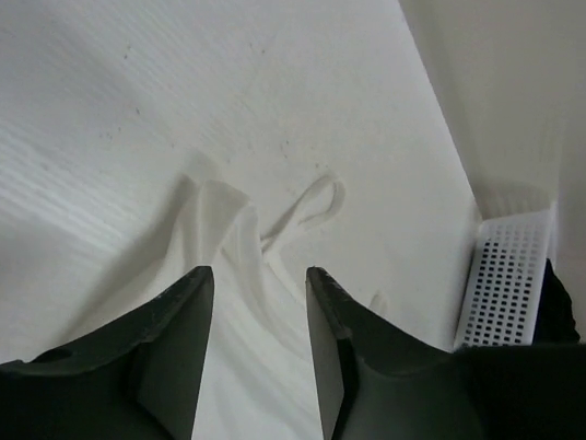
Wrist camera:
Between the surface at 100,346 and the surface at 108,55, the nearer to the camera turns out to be the surface at 100,346.
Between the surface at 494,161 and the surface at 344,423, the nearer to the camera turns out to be the surface at 344,423.
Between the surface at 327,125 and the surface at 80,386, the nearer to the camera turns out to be the surface at 80,386.
